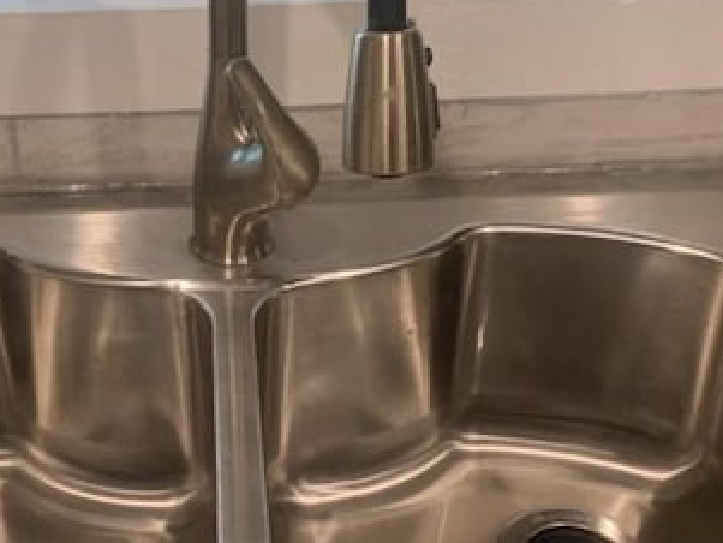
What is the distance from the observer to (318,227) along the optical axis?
0.95 metres

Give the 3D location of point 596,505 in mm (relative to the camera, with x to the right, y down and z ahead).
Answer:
(173, 174, 959)

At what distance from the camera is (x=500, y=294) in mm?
975

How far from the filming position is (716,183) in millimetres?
1040

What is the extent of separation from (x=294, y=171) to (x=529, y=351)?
267 mm

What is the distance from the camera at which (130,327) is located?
894 mm

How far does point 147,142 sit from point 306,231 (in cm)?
15

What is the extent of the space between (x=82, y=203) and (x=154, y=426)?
19 cm

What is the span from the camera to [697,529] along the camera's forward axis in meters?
0.93

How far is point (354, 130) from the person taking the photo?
0.69 m

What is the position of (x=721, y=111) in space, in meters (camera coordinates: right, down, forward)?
(0.28, -0.13, 1.03)

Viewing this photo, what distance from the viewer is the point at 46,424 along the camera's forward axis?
0.93 metres

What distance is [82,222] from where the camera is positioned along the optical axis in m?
0.94

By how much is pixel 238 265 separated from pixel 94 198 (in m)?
0.17

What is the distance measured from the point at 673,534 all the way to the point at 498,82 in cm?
36

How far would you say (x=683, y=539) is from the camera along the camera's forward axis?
93cm

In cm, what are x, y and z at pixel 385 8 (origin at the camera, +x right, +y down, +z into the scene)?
(1, -14, 67)

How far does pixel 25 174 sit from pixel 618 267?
0.47 m
